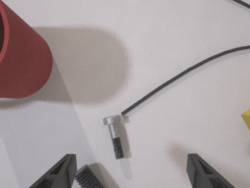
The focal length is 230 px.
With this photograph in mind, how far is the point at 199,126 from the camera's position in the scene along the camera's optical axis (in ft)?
0.891

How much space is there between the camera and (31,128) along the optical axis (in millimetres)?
263

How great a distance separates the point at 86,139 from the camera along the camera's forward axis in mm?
265

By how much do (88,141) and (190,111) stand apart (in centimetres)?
12.6

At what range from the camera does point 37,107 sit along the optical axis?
0.265m

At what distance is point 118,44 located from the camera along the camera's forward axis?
27.2 cm

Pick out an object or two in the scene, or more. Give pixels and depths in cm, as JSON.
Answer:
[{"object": "bolt", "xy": [114, 134], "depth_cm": 25.3}]

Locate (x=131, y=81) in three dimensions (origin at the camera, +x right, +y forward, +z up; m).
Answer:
(0.008, 0.270, 0.014)

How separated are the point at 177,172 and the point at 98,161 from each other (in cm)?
9.2

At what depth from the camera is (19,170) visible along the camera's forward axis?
0.261 m

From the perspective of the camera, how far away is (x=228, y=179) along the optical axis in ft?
0.887

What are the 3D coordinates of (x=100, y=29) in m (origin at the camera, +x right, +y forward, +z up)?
(-0.028, 0.271, 0.077)

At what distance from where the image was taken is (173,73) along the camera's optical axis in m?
0.273
